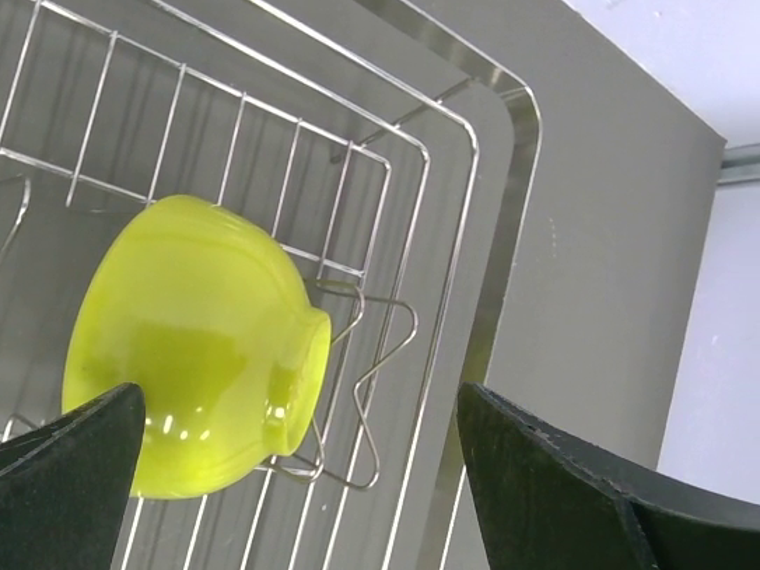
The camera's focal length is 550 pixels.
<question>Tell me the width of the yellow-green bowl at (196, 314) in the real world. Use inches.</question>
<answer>Roughly 3.5 inches.</answer>
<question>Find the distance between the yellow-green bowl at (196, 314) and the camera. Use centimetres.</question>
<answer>It's roughly 16.6 centimetres from the lens.</answer>
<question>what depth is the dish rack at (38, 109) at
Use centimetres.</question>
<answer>I'd say 23.3 centimetres.</answer>
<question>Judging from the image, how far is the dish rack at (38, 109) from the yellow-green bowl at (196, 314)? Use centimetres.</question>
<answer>13.8 centimetres</answer>
